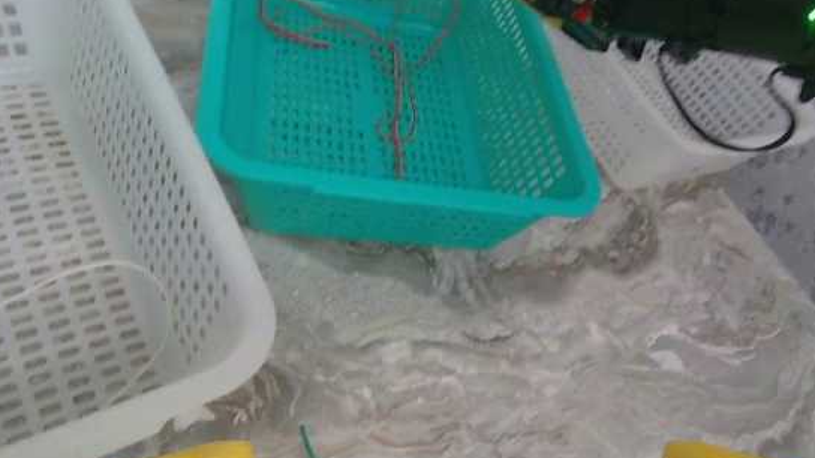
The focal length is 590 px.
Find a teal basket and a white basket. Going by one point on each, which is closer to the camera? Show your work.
Teal basket: pixel (499, 162), depth ≈ 50.4 cm
White basket: pixel (87, 169), depth ≈ 39.0 cm
Depths: 39.0 < 50.4
Closer: white basket
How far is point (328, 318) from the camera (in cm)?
40.0
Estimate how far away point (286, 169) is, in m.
0.323
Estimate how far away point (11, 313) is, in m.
0.324
